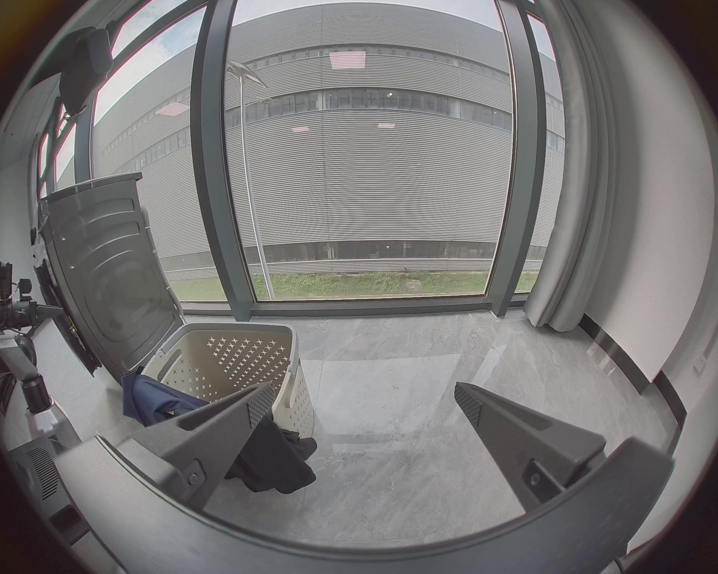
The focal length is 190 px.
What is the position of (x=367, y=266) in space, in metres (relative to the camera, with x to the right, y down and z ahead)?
(0.040, -0.104, 1.014)

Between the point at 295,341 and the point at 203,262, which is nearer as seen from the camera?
the point at 295,341

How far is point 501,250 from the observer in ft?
3.055

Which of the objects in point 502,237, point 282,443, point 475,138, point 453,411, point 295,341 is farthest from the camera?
point 502,237

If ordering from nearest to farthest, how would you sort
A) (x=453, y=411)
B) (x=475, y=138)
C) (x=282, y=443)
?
1. (x=282, y=443)
2. (x=453, y=411)
3. (x=475, y=138)

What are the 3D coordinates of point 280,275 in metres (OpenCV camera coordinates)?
(-0.433, -0.062, 1.024)

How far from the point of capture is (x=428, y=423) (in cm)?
53.2

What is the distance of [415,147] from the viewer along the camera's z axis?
0.736m

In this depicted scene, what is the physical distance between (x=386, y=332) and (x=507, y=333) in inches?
25.76

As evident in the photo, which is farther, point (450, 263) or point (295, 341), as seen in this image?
point (450, 263)

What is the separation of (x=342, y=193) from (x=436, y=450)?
1040 mm

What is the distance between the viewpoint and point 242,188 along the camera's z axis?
796mm

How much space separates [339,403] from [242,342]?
15.04 inches

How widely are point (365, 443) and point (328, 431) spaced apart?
4.80 inches

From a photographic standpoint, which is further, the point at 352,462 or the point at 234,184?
the point at 234,184

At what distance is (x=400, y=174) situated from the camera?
2.617 feet

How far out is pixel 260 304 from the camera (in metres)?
1.080

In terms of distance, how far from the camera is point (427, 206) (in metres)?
0.870

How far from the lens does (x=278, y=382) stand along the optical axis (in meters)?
0.555

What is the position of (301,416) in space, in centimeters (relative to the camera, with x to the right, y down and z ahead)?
(-14.1, 31.9, 41.5)

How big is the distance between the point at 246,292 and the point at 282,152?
744 millimetres

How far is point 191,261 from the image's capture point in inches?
37.06

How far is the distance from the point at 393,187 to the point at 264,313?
3.099 feet
